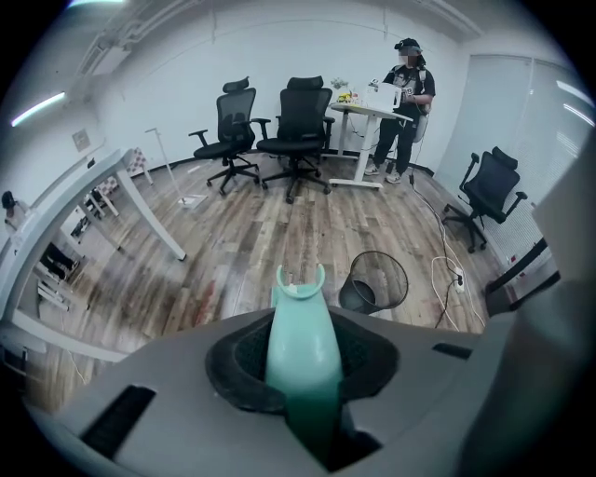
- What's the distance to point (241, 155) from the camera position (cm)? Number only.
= 219.0
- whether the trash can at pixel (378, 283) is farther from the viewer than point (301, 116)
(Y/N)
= N
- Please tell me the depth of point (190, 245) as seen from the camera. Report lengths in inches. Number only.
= 35.3
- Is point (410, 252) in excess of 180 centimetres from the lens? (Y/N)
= N
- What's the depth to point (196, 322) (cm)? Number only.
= 57.5
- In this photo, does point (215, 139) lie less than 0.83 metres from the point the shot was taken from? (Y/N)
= N
